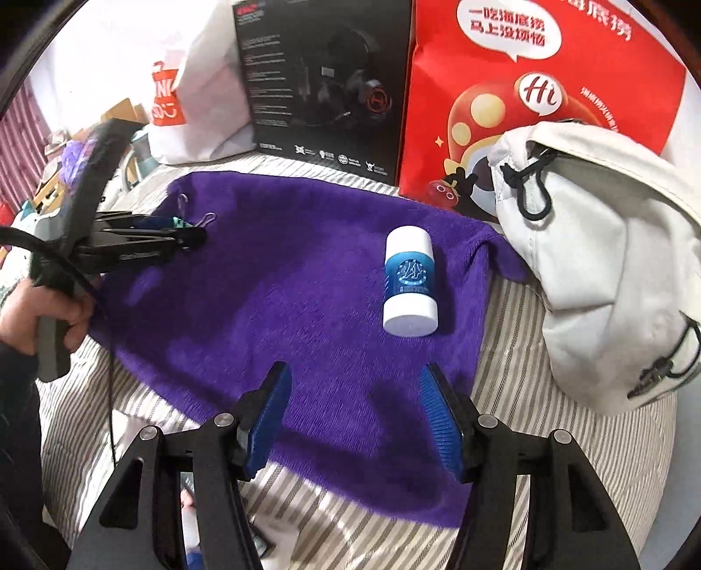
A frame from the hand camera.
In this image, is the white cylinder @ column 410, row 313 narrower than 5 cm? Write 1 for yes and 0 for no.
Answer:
1
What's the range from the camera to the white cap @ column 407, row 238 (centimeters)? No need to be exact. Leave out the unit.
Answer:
19
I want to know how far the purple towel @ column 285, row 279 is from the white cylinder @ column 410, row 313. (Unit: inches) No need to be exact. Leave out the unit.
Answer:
4
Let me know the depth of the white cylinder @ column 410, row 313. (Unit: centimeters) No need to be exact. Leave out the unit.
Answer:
16
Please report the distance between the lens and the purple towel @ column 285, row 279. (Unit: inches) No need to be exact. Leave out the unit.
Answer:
8
